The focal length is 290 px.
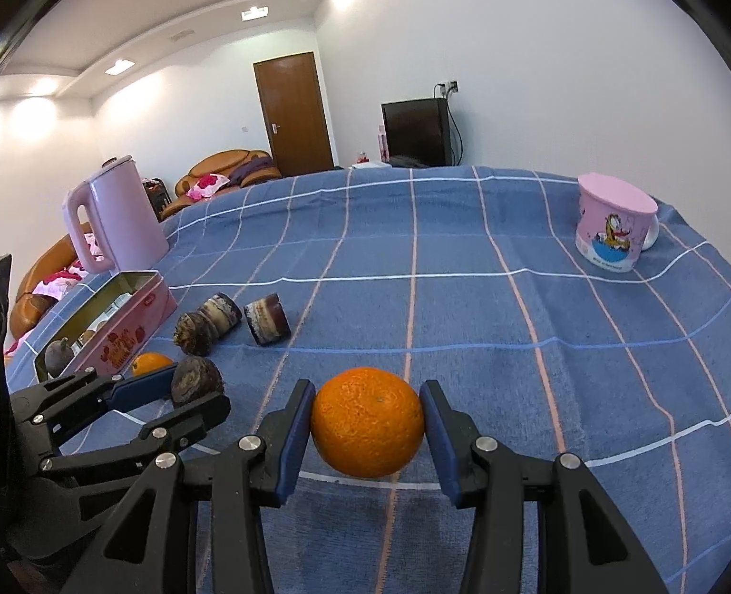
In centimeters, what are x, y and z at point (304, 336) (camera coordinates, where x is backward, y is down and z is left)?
(-22.2, 3.0, 4.7)

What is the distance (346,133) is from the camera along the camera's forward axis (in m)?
3.33

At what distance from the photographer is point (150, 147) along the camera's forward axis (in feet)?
9.61

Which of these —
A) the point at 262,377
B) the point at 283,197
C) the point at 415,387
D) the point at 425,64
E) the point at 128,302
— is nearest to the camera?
the point at 415,387

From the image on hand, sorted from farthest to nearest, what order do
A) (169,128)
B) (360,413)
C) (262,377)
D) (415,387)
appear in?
(169,128) → (262,377) → (415,387) → (360,413)

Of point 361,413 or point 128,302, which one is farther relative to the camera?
point 128,302

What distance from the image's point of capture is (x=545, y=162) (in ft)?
3.13

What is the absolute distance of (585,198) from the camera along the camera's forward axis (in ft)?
0.77

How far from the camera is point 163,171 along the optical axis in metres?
3.20

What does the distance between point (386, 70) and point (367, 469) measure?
8.453 feet

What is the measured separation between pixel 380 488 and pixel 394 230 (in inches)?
11.39

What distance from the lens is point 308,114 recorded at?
3.65 meters

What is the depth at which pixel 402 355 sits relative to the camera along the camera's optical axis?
7.48 inches

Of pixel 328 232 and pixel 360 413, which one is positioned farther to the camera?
pixel 328 232

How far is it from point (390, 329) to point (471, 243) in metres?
0.16

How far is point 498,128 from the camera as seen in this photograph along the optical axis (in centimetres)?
113.1

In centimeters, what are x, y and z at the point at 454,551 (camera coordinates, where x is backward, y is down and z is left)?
(-8.7, 11.1, -4.0)

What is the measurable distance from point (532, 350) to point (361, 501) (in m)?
0.14

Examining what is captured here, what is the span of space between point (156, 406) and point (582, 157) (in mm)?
1271

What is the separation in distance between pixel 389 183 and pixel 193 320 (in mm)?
292

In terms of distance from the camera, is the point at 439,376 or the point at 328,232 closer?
the point at 439,376

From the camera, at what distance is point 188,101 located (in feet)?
9.34

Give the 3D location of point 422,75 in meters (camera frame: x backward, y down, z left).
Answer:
(-1.476, -1.450, -0.365)
